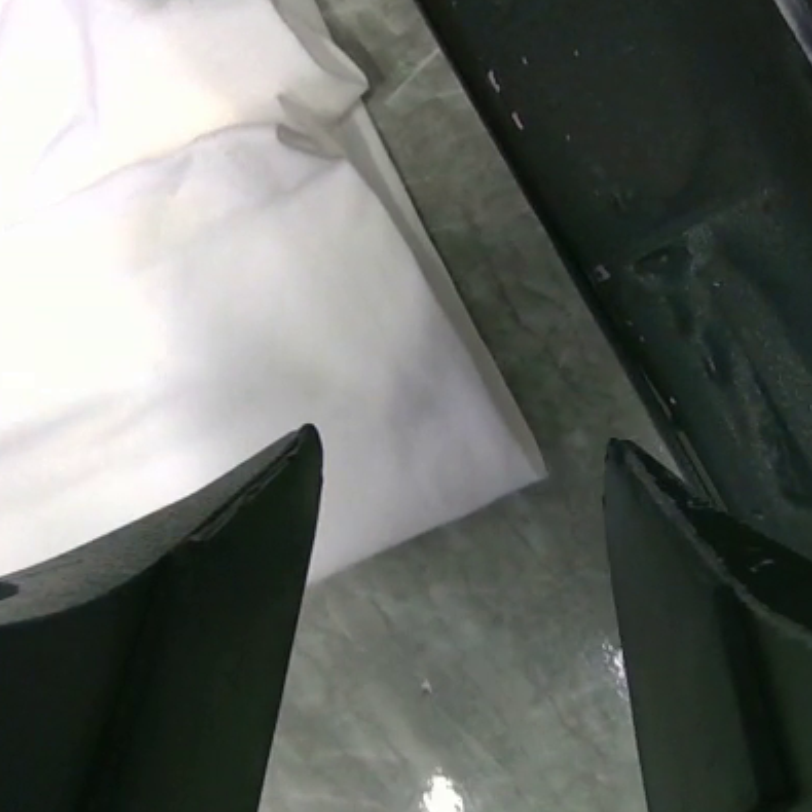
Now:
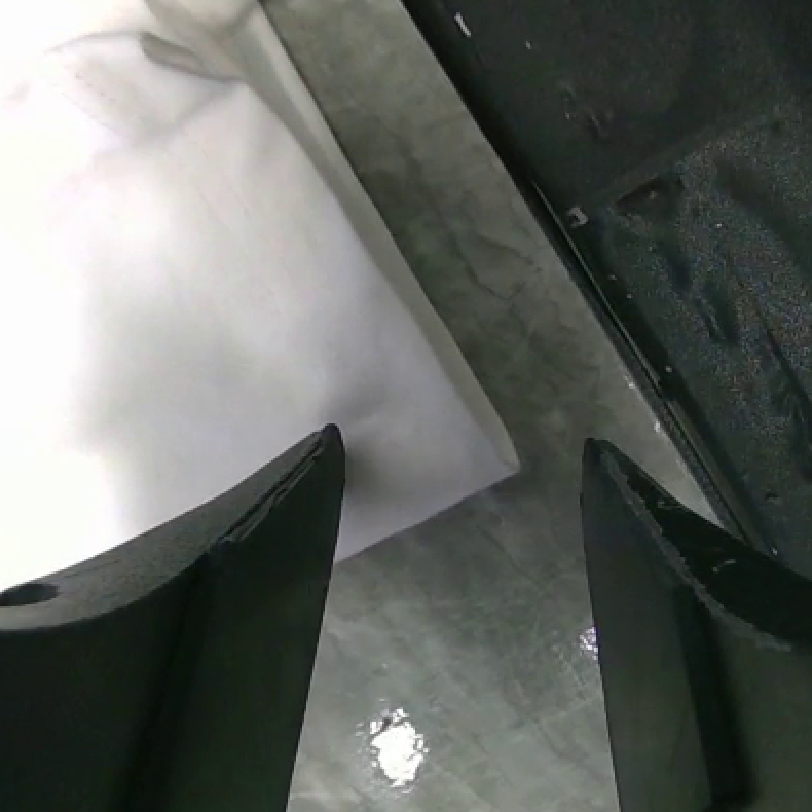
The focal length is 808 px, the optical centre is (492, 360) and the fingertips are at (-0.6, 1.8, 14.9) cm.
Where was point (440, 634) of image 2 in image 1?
[475, 617]
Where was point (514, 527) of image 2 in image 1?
[540, 527]
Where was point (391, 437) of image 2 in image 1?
[440, 443]
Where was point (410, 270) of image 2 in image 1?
[465, 309]
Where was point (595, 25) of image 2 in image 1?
[620, 123]
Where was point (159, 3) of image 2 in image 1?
[289, 101]
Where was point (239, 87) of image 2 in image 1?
[343, 164]
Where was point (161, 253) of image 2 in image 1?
[273, 290]
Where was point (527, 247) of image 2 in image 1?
[561, 296]
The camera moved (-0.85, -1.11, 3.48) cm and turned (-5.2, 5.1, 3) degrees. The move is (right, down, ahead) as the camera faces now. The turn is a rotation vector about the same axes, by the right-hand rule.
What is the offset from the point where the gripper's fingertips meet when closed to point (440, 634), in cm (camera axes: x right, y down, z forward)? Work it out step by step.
In image 1: (475, 617)
Lens distortion: small
Without the rotation = (475, 617) rotated by (5.2, -5.1, -3) degrees = (415, 542)
Parallax in y = 542 - 634 = -92 px
Pixels from centre = 542 - 360 = 182 px
Depth = (focal length * move down - pixels from centre * move ahead) / parallax = (808 * (-1.11) - 182 * 3.48) / (-92) = (-896.88 - 633.36) / (-92) = -1530.24 / (-92) = 16.6 cm
Right of the camera = (x - centre x) * depth / focal length = (440 - 492) * 16.6 / 808 = -1.1 cm
Down from the camera = (y - centre y) * depth / focal length = (634 - 360) * 16.6 / 808 = 5.6 cm
Offset = (right, down, depth) - fingertips = (-1.1, 5.6, 16.6) - (-0.6, 1.8, 14.9) = (-0.5, 3.8, 1.7) cm
Is that point where the fingertips would close? no
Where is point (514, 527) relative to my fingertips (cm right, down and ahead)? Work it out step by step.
In image 1: (540, 527)
Lens distortion: small
Without the rotation = (540, 527) rotated by (5.2, -5.1, -3) degrees = (474, 451)
Parallax in y = 451 - 527 = -76 px
Pixels from centre = 451 - 360 = 91 px
Depth = (focal length * move down - pixels from centre * move ahead) / parallax = (808 * (-1.11) - 91 * 3.48) / (-76) = (-896.88 - 316.68) / (-76) = -1213.56 / (-76) = 16.0 cm
Right of the camera = (x - centre x) * depth / focal length = (514 - 492) * 16.0 / 808 = 0.4 cm
Down from the camera = (y - centre y) * depth / focal length = (527 - 360) * 16.0 / 808 = 3.3 cm
Offset = (right, down, depth) - fingertips = (0.4, 3.3, 16.0) - (-0.6, 1.8, 14.9) = (1.0, 1.5, 1.1) cm
Is that point where the fingertips would close? maybe
